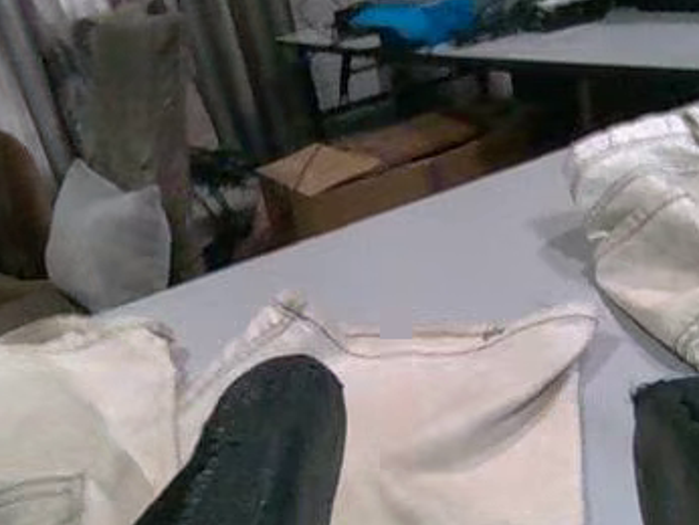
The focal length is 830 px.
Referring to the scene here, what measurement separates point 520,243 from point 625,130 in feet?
0.363

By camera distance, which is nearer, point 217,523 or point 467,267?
point 217,523

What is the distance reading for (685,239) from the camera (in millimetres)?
491

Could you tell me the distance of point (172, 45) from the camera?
130.3 centimetres

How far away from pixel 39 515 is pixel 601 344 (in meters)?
0.302

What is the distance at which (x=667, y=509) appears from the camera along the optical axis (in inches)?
3.32

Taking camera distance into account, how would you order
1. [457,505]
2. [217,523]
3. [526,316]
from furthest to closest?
[526,316]
[457,505]
[217,523]

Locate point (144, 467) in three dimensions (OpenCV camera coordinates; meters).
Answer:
(-0.093, 0.094, 0.378)

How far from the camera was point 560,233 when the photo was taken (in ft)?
2.032

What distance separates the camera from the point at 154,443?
0.407 metres

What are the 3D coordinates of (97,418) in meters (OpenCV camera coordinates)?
(-0.127, 0.081, 0.425)

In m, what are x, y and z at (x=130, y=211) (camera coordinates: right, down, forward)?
(-0.330, -0.075, 1.296)

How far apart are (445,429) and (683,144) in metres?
0.296

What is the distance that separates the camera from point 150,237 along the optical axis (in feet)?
4.257

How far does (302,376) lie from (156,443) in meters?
0.333

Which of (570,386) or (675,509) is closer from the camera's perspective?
(675,509)

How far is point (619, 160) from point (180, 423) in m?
0.337

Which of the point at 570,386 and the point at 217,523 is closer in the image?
the point at 217,523

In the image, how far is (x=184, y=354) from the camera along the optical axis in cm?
54.9

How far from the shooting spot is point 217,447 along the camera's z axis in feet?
0.257

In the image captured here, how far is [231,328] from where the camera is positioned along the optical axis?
0.580 meters

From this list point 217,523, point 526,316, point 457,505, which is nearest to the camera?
point 217,523

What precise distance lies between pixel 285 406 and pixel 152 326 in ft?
1.581
